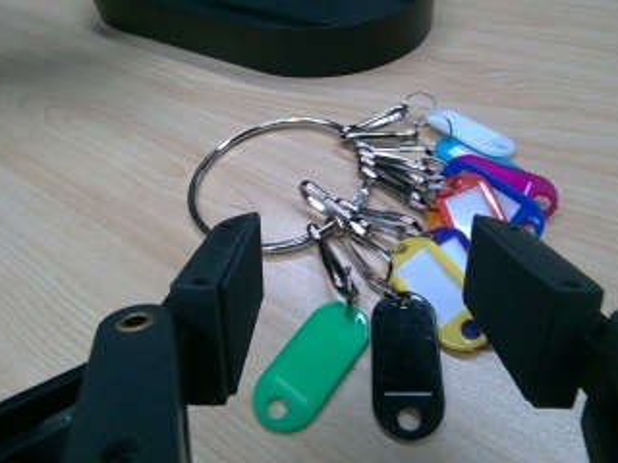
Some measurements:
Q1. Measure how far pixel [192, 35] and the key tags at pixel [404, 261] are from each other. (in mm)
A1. 221 millimetres

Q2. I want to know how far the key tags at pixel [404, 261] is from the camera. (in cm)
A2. 15.2 centimetres

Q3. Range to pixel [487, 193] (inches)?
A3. 6.1 inches

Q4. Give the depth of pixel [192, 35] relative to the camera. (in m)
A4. 0.280 metres

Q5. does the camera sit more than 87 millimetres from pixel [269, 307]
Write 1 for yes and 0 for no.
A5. 1

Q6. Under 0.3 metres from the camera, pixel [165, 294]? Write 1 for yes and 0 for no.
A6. 1

